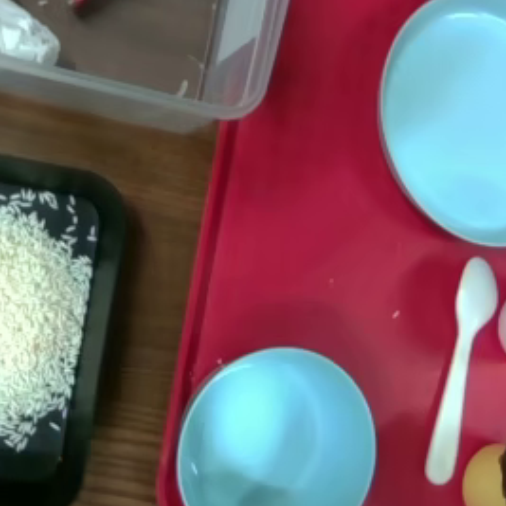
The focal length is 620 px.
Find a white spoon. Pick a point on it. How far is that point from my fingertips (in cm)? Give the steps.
Where the fingertips would meet: pixel (207, 439), depth ~ 9.5 cm
White spoon: pixel (480, 289), depth ~ 43.6 cm
Forward = object depth - fingertip depth = 43.6 - 9.5 = 34.1 cm
Right of the fingertips ~ 19.0 cm
Down from the fingertips ~ 1.4 cm
Straight-line distance = sqrt(forward**2 + right**2 + down**2) = sqrt(34.1**2 + 19.0**2 + 1.4**2) = 39.1 cm
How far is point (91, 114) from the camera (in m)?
0.38
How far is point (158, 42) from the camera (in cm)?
38.9
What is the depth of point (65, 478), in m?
0.33
